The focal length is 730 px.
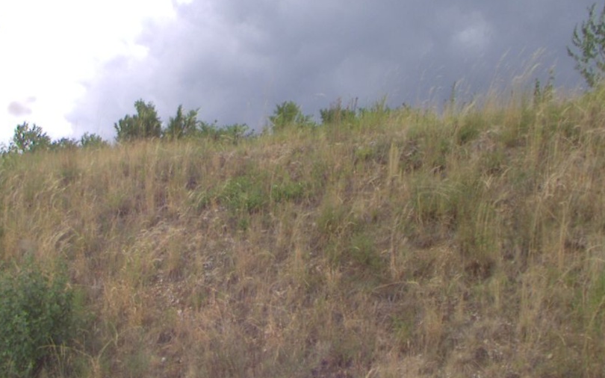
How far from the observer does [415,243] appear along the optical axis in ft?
24.9

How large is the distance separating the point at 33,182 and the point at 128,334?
4.63m

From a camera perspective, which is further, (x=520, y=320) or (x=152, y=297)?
(x=152, y=297)

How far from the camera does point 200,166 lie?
1033cm

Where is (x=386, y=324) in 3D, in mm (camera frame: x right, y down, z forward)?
(731, 1158, 6579)

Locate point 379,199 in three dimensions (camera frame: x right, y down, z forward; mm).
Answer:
(831, 120, 8418)

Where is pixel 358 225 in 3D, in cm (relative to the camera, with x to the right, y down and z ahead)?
(58, 38, 799)

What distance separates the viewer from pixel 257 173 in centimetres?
960

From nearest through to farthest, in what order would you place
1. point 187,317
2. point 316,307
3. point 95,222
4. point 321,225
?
1. point 316,307
2. point 187,317
3. point 321,225
4. point 95,222

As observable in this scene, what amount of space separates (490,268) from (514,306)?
50 centimetres

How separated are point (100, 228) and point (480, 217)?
5032mm

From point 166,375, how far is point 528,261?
136 inches

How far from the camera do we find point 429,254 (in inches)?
289

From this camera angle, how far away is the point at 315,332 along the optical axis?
6662mm

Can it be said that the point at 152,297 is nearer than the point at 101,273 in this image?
Yes

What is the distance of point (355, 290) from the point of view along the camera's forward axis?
23.2 ft

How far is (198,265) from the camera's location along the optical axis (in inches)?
321

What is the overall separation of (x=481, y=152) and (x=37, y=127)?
2462 inches

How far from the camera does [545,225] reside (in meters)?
7.04

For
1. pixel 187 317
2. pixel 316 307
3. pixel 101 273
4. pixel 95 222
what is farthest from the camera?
pixel 95 222

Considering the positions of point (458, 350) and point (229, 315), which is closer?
point (458, 350)

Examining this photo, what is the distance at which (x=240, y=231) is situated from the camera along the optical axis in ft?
28.3

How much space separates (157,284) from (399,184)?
293 cm
